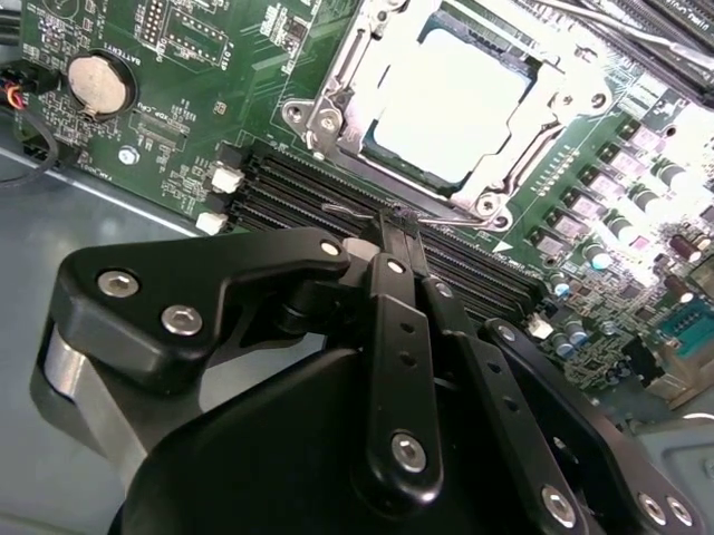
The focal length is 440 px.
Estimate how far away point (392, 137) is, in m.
0.159
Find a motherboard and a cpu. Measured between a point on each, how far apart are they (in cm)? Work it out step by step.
Motherboard: at (190, 66), depth ≈ 15.6 cm
Cpu: at (451, 96), depth ≈ 15.1 cm
Gap in the image plane ≈ 9.3 cm
Depth gap = 15.6 - 15.1 = 0.5 cm
Straight-line distance = √(gap in the image plane² + depth gap²) = √(9.3² + 0.5²) = 9.3 cm
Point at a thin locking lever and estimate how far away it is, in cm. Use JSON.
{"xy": [336, 208], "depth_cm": 18.3}
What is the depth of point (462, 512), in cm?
6.7
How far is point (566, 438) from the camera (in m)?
0.096
